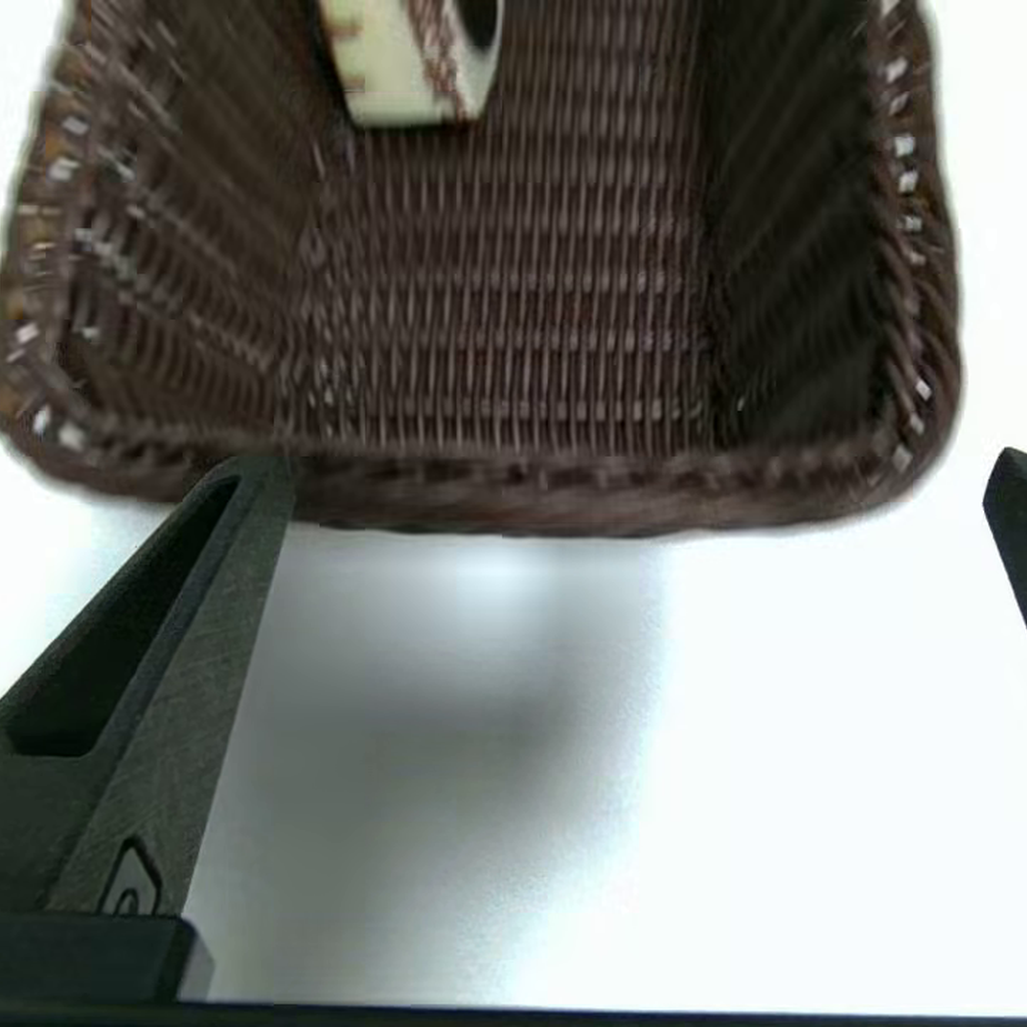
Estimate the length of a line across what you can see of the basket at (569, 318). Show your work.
Actual size ≈ 19.5 cm
Opposite edges: (0, 267), (953, 267)
Apparent size = 953 − 0 = 953 px
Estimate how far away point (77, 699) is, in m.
0.087
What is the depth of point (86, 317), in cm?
19.3
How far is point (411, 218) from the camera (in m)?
0.303
